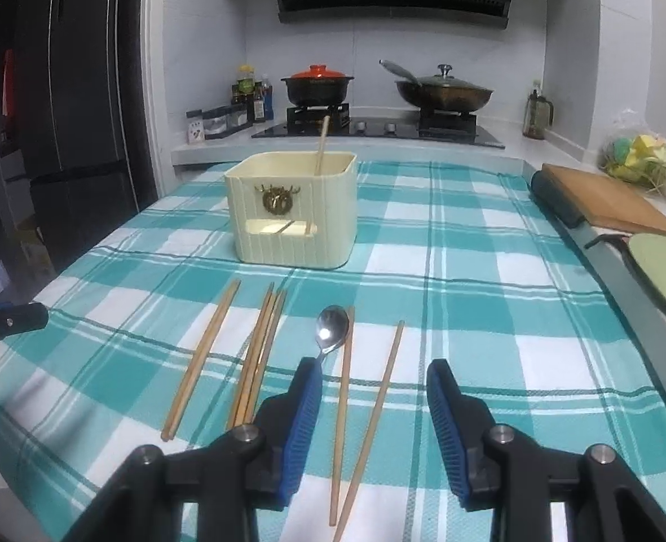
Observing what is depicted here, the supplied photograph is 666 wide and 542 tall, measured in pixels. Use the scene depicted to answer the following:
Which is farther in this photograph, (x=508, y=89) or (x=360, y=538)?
(x=508, y=89)

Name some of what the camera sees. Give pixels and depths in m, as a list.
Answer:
- red-lidded pot (317, 85): 0.994 m
- cutting board (610, 204): 0.435 m
- metal spoon (331, 328): 0.328 m
- wok (444, 91): 0.864 m
- cream utensil holder (294, 209): 0.409 m

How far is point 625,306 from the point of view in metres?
0.301

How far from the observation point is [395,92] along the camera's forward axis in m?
1.251

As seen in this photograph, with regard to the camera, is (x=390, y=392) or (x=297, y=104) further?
(x=297, y=104)

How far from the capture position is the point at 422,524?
0.572 feet

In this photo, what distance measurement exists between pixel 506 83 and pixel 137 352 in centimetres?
144.4

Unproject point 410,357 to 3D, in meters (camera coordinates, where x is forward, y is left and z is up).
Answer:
(0.309, -0.071, -0.081)

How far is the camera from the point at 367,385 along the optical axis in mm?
285

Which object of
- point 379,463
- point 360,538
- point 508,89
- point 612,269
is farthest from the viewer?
point 508,89

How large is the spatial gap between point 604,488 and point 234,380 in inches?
11.51

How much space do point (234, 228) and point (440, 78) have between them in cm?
86.1

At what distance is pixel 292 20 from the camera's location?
111.5 cm

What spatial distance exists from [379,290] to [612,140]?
31.88 inches

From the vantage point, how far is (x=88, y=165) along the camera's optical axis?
3.256ft

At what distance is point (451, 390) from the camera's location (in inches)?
3.52

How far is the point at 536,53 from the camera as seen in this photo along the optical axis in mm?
995

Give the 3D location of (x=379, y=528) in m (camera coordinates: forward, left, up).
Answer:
(0.175, -0.024, -0.164)
